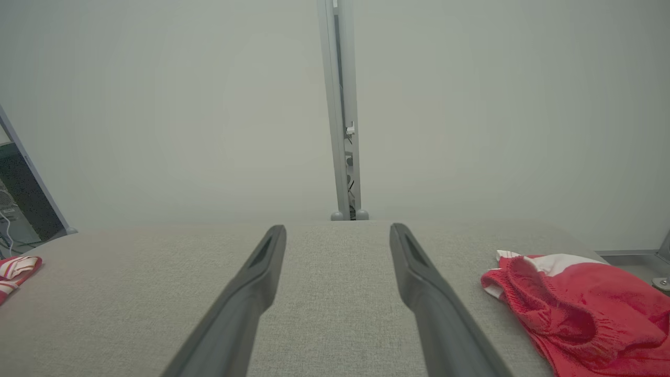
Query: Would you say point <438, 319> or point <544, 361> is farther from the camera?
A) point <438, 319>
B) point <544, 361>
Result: B
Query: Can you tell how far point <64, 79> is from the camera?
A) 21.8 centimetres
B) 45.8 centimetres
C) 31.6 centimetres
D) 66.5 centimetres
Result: D
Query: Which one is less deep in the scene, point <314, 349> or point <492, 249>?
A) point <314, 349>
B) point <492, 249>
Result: A
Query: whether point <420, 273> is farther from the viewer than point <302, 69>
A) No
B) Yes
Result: A
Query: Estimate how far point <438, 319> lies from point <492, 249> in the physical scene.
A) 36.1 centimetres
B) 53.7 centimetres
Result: A
